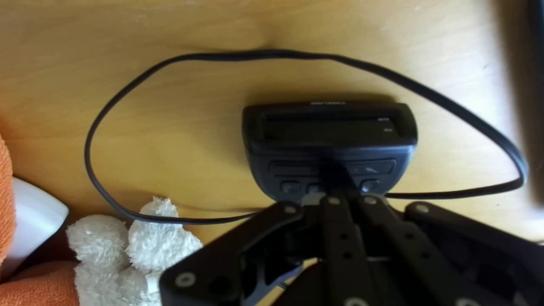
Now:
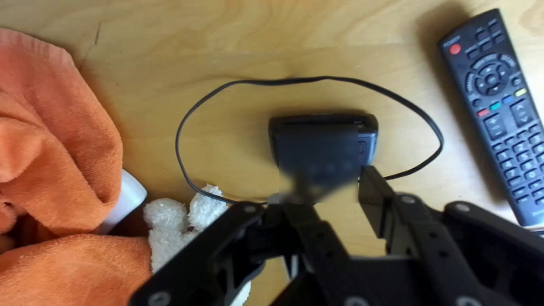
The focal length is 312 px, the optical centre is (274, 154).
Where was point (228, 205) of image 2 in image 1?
[187, 228]
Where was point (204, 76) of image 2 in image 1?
[124, 43]
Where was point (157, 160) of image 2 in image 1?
[75, 168]
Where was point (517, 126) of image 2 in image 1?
out of view
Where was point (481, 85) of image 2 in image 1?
out of view
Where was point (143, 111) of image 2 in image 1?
[34, 99]
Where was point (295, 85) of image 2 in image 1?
[279, 59]
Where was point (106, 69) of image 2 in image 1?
out of view
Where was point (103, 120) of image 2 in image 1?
out of view
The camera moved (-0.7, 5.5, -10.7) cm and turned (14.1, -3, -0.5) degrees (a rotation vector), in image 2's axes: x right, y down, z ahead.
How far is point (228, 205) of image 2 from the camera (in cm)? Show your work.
In image 1: (187, 228)
Lens distortion: small
With the camera's turn undone = (187, 228) rotated by (-14.1, 3, 0.5) degrees = (196, 313)
Shift in y = 313 − 205 = 108 px
Pixels from centre = 313 − 154 = 159 px
Depth = (focal length × move down − pixels from centre × move ahead) ÷ shift = (312 × 5.5 − 159 × (-10.7)) ÷ 108 = (1716 − (-1701.3)) ÷ 108 = 3417.3 ÷ 108 = 31.6 cm
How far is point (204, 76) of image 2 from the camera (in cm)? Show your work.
In image 1: (124, 43)
Lens distortion: small
With the camera's turn undone = (124, 43) rotated by (-14.1, 3, 0.5) degrees = (152, 124)
Shift in x = 152 − 204 = -52 px
Pixels from centre = 152 − 274 = -122 px
Depth = (focal length × move right − pixels from centre × move ahead) ÷ shift = (312 × (-0.7) − (-122) × (-10.7)) ÷ (-52) = (-218.4 − 1305.4) ÷ (-52) = -1523.8 ÷ (-52) = 29.3 cm
